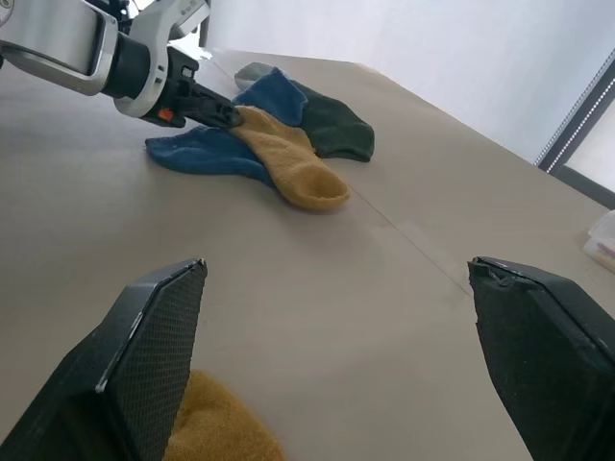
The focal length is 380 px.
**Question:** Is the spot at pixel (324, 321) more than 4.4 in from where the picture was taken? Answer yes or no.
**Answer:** Yes

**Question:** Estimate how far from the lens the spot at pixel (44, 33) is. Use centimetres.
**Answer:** 24.6 cm

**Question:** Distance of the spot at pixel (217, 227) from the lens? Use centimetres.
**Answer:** 29.6 cm

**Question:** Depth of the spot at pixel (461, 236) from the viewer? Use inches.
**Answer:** 15.1 in

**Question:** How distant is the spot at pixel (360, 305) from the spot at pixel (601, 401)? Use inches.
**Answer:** 8.4 in

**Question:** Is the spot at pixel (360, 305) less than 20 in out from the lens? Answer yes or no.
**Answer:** Yes

